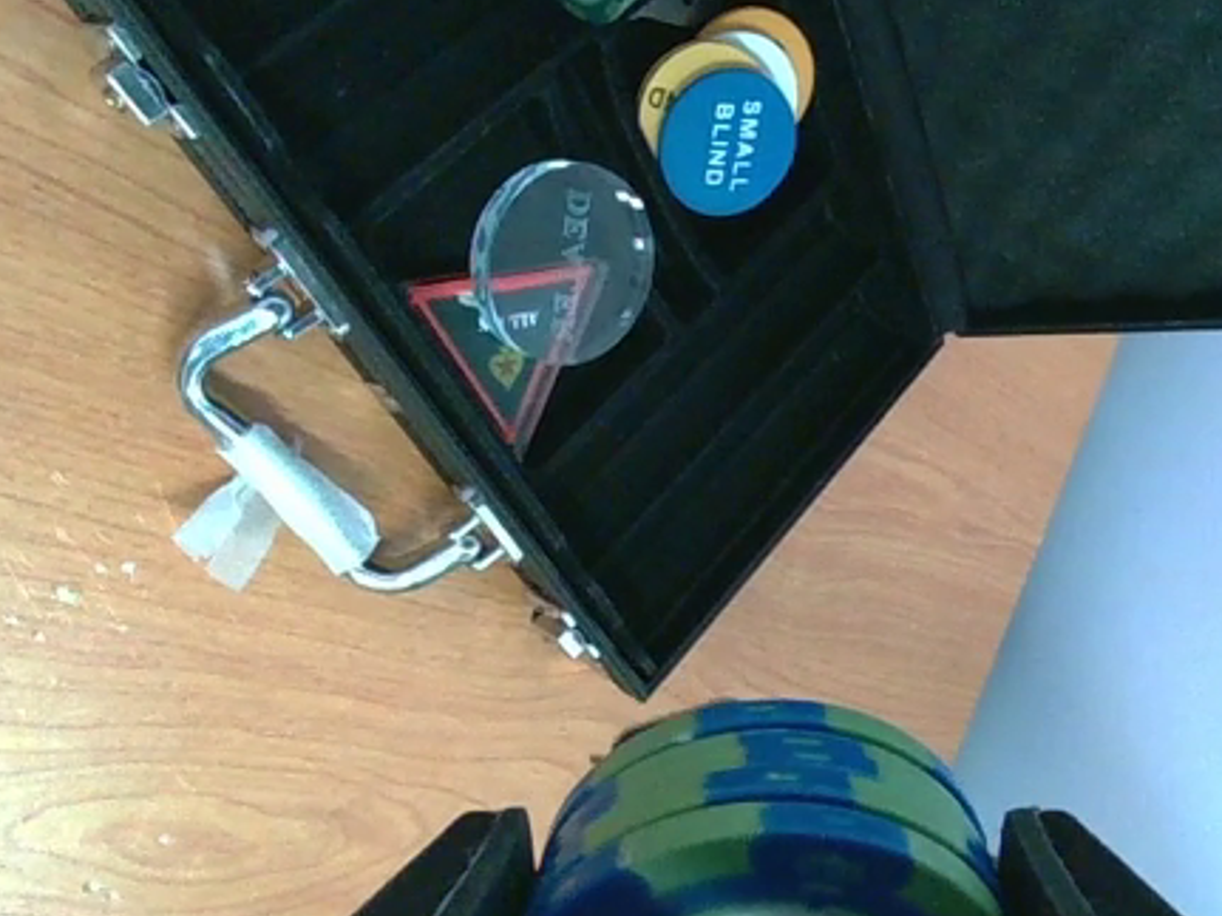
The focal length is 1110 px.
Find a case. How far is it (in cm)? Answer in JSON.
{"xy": [1178, 58], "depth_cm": 36.5}
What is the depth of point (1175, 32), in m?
0.359
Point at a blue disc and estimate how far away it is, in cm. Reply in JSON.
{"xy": [730, 129], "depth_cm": 36.3}
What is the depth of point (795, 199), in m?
0.407
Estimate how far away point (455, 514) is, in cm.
35.7
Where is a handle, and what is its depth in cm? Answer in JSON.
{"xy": [313, 506], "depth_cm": 30.6}
